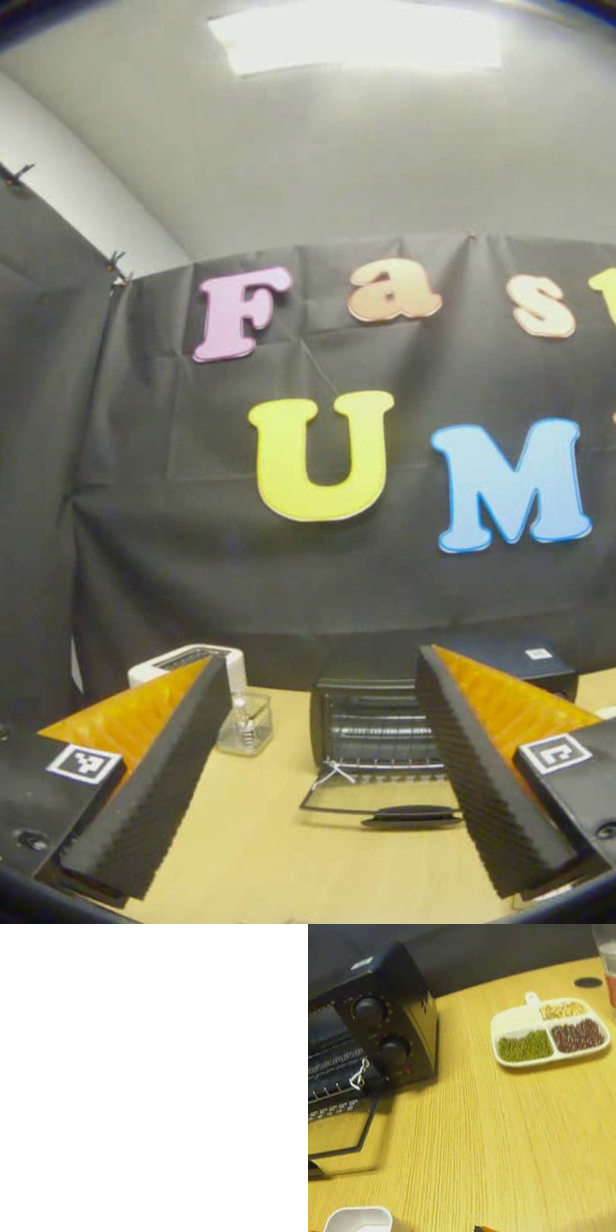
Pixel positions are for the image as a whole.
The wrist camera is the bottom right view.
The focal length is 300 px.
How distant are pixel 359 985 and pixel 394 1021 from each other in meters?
0.064

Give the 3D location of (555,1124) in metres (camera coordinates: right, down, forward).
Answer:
(0.092, 0.048, 0.271)

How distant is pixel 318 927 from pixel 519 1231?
2.389 feet

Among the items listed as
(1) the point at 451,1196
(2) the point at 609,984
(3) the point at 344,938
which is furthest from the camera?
(3) the point at 344,938

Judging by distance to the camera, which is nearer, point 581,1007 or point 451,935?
point 581,1007

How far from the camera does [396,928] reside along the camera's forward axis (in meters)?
0.557

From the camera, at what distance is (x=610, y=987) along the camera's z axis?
336mm

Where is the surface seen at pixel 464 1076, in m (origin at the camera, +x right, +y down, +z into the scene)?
(0.004, -0.003, 0.384)

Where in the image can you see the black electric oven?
(334, 1045)

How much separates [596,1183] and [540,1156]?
0.194 ft

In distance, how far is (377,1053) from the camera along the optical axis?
355mm

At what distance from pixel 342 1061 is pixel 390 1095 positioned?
13.8 cm

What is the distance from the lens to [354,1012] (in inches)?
12.02

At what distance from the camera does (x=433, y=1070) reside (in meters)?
0.393

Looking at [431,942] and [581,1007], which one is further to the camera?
[431,942]

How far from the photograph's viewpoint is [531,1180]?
230mm

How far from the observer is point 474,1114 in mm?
319

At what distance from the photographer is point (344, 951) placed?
22.82 inches
